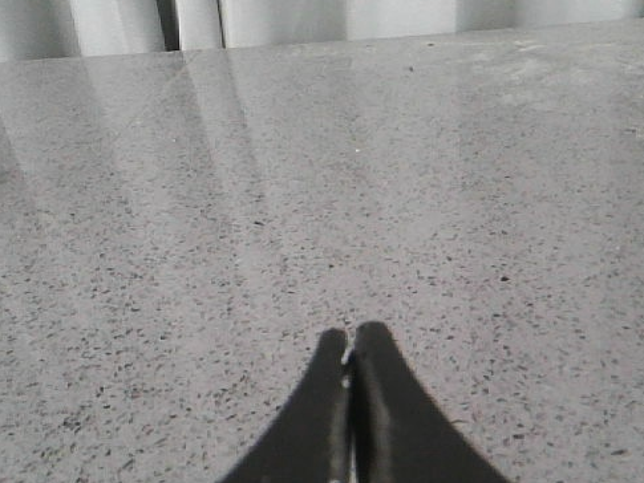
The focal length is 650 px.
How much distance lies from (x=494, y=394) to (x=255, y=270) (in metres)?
0.122

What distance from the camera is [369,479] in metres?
0.086

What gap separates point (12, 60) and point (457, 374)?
625 millimetres

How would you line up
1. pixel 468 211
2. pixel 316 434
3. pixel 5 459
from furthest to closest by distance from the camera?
pixel 468 211
pixel 5 459
pixel 316 434

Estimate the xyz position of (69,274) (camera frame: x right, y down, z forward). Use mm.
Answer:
(-115, 14, 309)

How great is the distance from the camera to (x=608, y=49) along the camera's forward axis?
1.718 feet

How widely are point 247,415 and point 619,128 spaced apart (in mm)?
293

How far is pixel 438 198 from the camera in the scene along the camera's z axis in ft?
1.100

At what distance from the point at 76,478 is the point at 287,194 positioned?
0.609 feet

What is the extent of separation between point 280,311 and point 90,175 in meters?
0.197

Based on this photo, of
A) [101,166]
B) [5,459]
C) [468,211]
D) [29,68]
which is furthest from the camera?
[29,68]

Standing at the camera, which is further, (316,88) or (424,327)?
(316,88)

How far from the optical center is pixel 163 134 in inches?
17.85

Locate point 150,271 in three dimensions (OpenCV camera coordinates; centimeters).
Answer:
(-7.8, 1.3, 30.4)

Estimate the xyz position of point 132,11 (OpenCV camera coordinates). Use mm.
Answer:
(-185, -225, 637)

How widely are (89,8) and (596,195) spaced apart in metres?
0.530

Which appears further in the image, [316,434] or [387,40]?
[387,40]

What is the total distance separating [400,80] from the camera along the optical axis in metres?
0.507

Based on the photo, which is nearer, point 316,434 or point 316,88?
point 316,434

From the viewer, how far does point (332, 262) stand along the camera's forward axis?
29.3 centimetres

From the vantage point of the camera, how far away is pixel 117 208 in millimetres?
363

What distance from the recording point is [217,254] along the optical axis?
1.018ft

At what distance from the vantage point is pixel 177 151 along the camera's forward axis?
1.393ft
